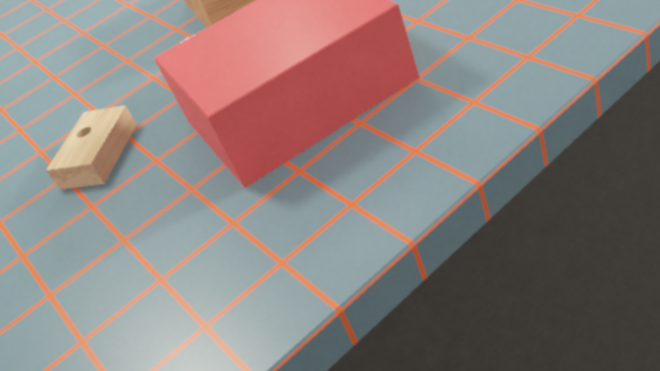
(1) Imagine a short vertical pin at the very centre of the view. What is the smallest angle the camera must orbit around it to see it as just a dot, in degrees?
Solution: 50°.
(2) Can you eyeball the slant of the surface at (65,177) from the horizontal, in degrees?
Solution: 90°.
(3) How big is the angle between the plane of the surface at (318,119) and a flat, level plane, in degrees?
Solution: 90°.
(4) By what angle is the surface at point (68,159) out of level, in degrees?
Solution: 1°.
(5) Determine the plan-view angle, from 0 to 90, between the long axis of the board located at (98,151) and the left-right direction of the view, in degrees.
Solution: 80°.
